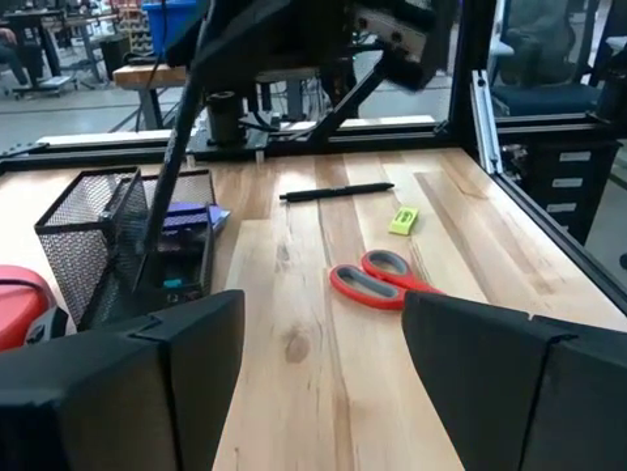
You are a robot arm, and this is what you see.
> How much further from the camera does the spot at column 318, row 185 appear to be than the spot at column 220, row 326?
19 inches
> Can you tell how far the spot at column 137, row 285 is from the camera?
14 inches
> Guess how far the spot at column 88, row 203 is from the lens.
14 inches
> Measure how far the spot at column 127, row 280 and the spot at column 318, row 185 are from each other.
12 inches
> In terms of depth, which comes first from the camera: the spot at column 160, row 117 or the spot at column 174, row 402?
The spot at column 174, row 402
